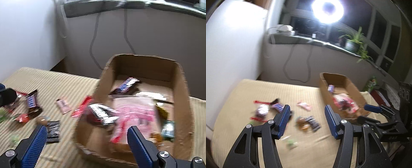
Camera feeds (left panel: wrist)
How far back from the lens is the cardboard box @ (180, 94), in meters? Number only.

0.245

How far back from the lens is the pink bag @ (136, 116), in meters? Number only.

0.202

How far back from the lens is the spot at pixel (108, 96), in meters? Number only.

0.307

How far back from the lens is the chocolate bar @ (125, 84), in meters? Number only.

0.301

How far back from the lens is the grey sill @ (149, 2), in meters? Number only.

0.434

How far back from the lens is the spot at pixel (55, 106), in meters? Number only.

0.298

